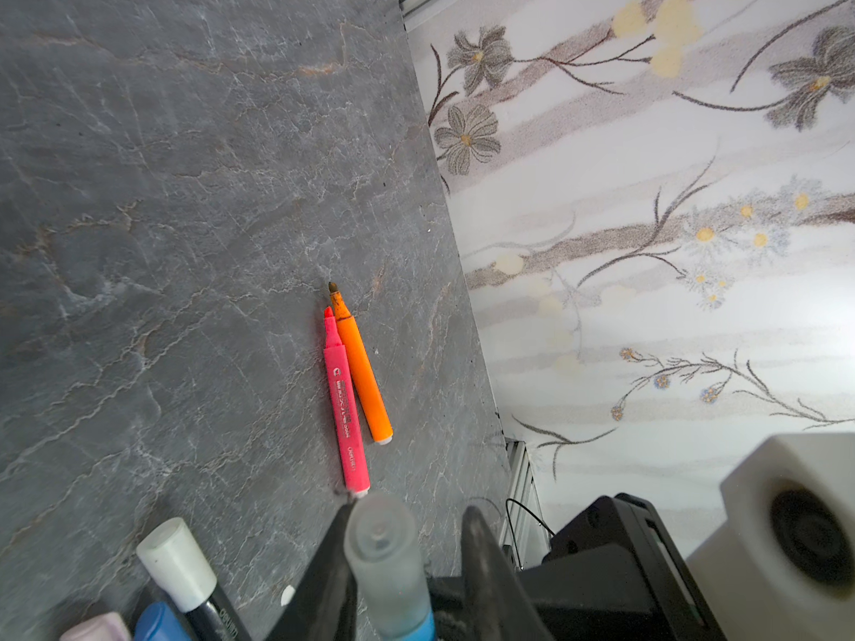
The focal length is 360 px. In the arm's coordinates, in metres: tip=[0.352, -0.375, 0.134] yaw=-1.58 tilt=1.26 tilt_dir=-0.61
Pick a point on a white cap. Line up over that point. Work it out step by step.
White cap: pixel (171, 556)
Spot straight below the gripper: (148, 514)
Offset right in the picture ~ 0.006 m
Offset up in the picture ~ -0.013 m
Picture right, in the arm's axes = (cos(yaw), sin(yaw)) = (cos(-1.58), sin(-1.58)) = (-0.009, -1.000)
Picture up, in the arm's axes = (-sin(yaw), cos(yaw)) = (1.000, -0.009)
Move = offset right * picture right + offset up * picture up = 0.006 * (-0.009, -1.000) + (-0.013) * (1.000, -0.009) = (-0.013, -0.006) m
Goal = tip + move = (0.352, -0.375) + (-0.013, -0.006) = (0.339, -0.381) m
Distance to move = sqrt((-0.013)**2 + (-0.006)**2) = 0.014 m
Lined up to begin with (within 0.02 m)? 0.014 < 0.02, so yes
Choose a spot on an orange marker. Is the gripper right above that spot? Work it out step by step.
Orange marker: pixel (362, 374)
Spot straight below the gripper: (148, 514)
Offset right in the picture ~ 0.115 m
Offset up in the picture ~ 0.081 m
Picture right, in the arm's axes = (cos(yaw), sin(yaw)) = (cos(-1.58), sin(-1.58)) = (-0.009, -1.000)
Picture up, in the arm's axes = (-sin(yaw), cos(yaw)) = (1.000, -0.009)
Move = offset right * picture right + offset up * picture up = 0.115 * (-0.009, -1.000) + 0.081 * (1.000, -0.009) = (0.080, -0.116) m
Goal = tip + move = (0.352, -0.375) + (0.080, -0.116) = (0.432, -0.491) m
Distance to move = sqrt(0.080**2 + (-0.116)**2) = 0.141 m
Lined up (within 0.02 m)? 0.141 >= 0.02, so no
